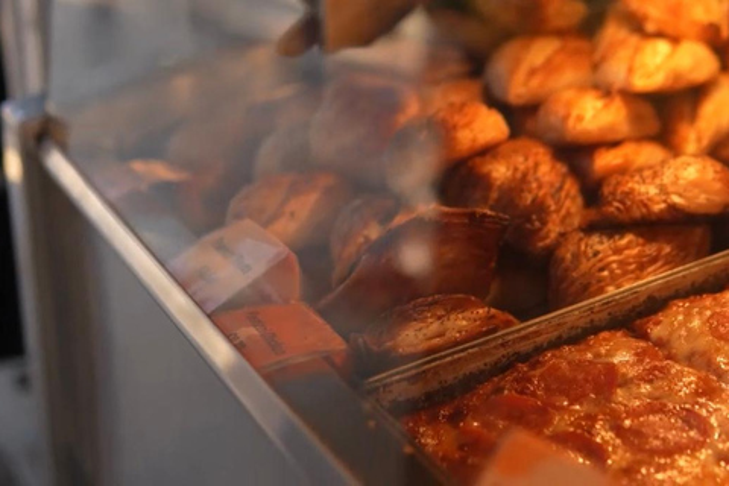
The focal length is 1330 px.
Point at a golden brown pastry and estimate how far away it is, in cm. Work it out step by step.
Location: (418, 265)
Edges: (321, 312), (506, 222)
Size in the image = √((506 - 321)² + (312 - 222)²) = 206 px
True size ≈ 12.2 cm
Depth = focal length · true size / size in the image = 1330 · 12.2 / 206 = 78.8 cm
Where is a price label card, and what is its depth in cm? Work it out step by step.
Location: (237, 268)
Edges: (169, 268), (298, 268)
Size in the image = 298 - 169 = 129 px
True size ≈ 8.2 cm
Depth = focal length · true size / size in the image = 1330 · 8.2 / 129 = 84.5 cm
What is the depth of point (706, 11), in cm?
95.1
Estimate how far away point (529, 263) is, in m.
0.88
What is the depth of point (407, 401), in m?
0.73
